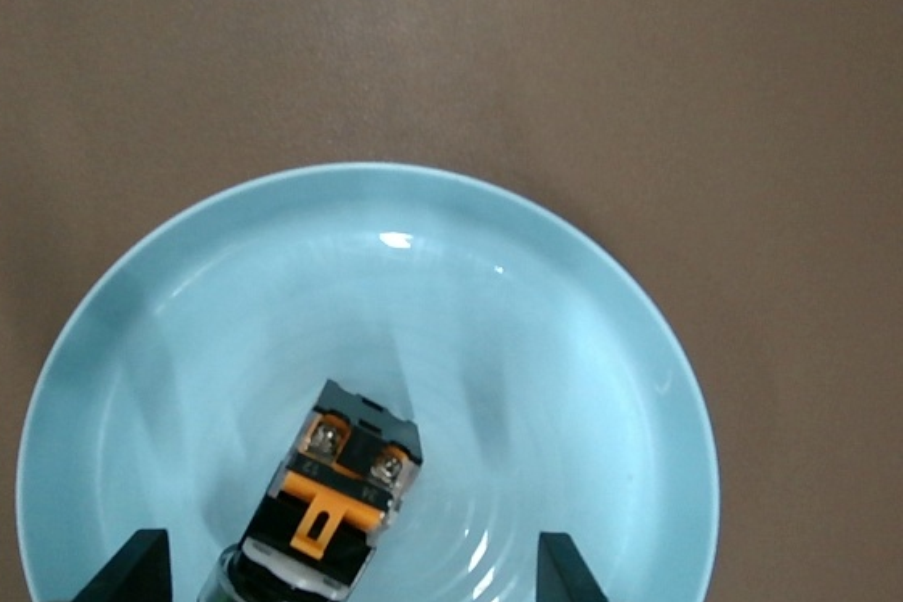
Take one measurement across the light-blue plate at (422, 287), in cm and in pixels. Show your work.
Actual size ≈ 18.0 cm
Opposite edges: (23, 437), (712, 437)
Apparent size = 712 − 23 = 689 px
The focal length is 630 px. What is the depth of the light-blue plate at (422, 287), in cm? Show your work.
Depth = focal length × actual size ÷ apparent size = 630 × 18.0 ÷ 689 = 16.5 cm
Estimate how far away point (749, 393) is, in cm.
18.3
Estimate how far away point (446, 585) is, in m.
0.18
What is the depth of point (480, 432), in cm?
18.0
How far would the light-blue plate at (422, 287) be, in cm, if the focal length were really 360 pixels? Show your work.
Depth = focal length × actual size ÷ apparent size = 360 × 18.0 ÷ 689 = 9.4 cm
